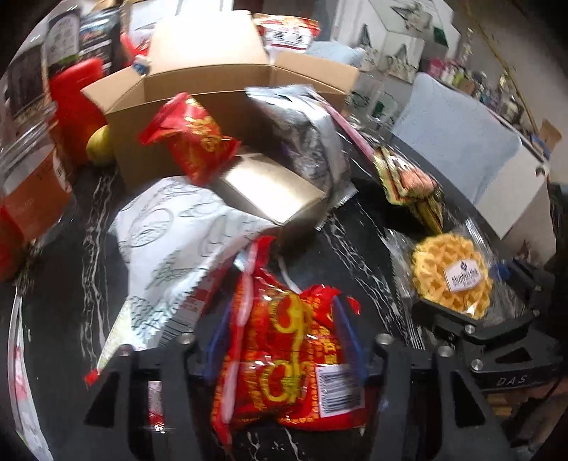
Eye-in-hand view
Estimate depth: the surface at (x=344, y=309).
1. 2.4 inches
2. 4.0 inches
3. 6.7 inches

2

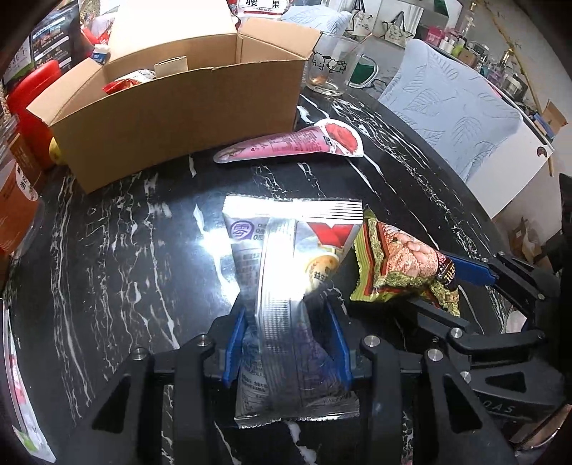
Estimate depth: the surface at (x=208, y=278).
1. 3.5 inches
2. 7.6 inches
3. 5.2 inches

3

